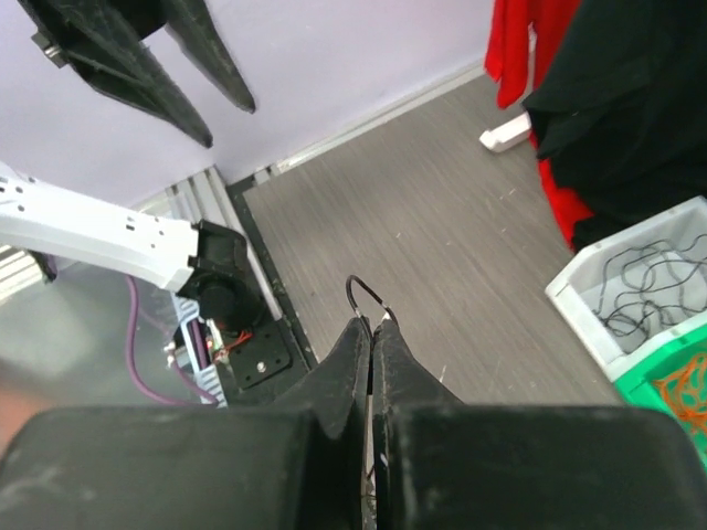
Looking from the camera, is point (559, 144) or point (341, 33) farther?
point (341, 33)

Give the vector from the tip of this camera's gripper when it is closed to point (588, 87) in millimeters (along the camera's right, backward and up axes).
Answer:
(169, -196, 151)

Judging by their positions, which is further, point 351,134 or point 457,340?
point 351,134

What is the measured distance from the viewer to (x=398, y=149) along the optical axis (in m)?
0.74

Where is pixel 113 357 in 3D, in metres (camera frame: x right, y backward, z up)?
(-0.319, -0.650, -0.123)

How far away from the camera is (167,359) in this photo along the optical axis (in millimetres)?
625

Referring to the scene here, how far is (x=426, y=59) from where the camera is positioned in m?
0.84

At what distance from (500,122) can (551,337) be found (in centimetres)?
36.2

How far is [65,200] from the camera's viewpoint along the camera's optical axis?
45.1 cm

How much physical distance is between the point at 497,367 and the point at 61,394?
0.55 meters

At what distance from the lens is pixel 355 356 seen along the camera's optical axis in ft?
0.35

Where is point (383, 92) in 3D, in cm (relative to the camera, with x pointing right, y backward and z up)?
(5.6, -85.8, 31.0)

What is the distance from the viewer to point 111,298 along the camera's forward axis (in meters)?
0.71

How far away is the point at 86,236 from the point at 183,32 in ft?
0.90

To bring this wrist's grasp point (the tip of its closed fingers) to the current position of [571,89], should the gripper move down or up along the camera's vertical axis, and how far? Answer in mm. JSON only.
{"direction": "up", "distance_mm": 151}

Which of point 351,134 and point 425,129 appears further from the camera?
point 351,134

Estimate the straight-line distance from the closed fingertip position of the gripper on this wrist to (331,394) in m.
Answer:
0.07

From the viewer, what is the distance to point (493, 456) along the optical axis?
31 millimetres

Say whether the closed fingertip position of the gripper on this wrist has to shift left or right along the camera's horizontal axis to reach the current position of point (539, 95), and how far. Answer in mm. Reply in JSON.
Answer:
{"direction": "right", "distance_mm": 142}

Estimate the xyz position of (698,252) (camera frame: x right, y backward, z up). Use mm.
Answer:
(368, -485, 14)

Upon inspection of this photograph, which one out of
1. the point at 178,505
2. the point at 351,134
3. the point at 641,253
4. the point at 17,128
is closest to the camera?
the point at 178,505

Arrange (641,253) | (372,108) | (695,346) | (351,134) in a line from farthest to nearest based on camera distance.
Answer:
(372,108)
(351,134)
(641,253)
(695,346)

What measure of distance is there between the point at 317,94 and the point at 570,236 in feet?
1.55

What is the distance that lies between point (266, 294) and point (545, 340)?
1.163ft

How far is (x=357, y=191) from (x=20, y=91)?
17.73 inches

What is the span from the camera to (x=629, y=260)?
51.0 centimetres

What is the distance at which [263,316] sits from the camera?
61.0 centimetres
